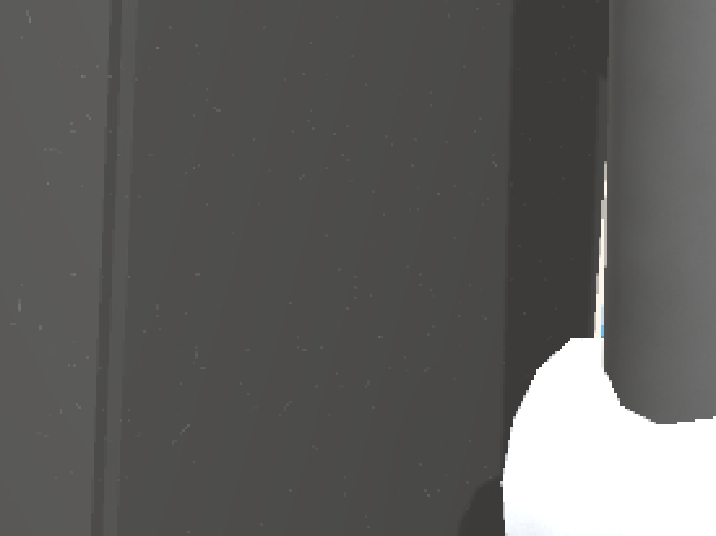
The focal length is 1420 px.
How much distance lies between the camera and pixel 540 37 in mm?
597

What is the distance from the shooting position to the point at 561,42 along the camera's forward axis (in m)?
0.63

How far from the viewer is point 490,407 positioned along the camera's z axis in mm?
564

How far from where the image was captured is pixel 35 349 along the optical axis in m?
0.29

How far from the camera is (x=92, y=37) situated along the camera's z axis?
0.946 feet
